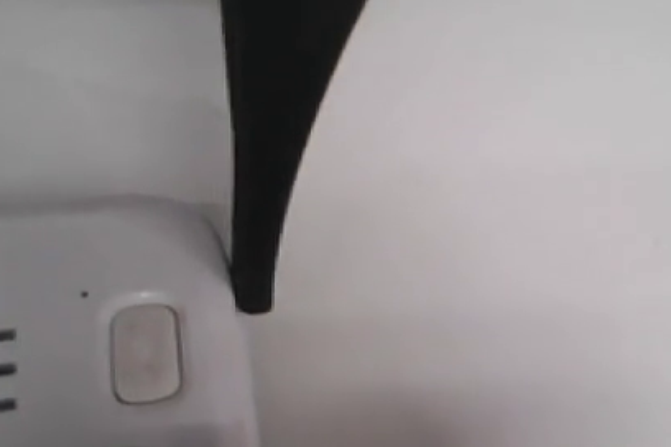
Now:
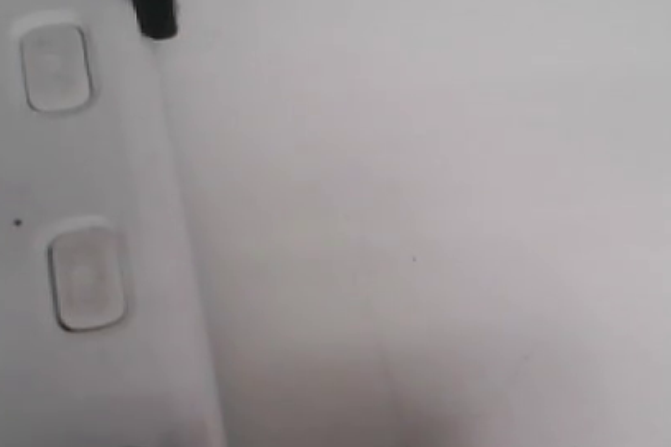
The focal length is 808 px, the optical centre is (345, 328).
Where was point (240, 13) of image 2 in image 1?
[315, 313]
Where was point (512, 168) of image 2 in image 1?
out of view
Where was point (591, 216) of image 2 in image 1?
out of view
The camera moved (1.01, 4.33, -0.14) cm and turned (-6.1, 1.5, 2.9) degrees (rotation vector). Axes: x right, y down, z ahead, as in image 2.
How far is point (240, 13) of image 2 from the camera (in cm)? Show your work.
Same point in image 1: (315, 313)
Lens distortion: small
With the camera's turn undone = (315, 313) rotated by (6.1, -1.5, -2.9) degrees = (291, 228)
Parallax in y = 228 - 13 = 215 px
Pixels from centre = 228 - 328 = -100 px
Depth = (focal length * move down - pixels from centre * move ahead) / parallax = (808 * 4.33 - (-100) * (-0.14)) / 215 = (3498.64 - 14) / 215 = 3484.64 / 215 = 16.2 cm
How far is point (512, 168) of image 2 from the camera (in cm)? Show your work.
Same point in image 1: out of view, so can't triangulate
Depth by eye ~ 15.7 cm
